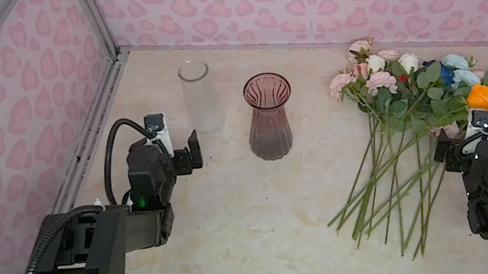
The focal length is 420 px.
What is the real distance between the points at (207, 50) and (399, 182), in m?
0.657
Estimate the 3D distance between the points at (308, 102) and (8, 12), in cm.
68.5
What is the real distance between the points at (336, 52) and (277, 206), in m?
0.500
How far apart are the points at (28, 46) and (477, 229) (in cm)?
96.2
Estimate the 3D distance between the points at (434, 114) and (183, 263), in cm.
65.4
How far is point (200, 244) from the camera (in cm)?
87.3
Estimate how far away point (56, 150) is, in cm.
101.3
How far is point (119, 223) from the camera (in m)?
0.488
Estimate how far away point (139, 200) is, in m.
0.724
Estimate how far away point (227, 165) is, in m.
0.996
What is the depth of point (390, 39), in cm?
125.9
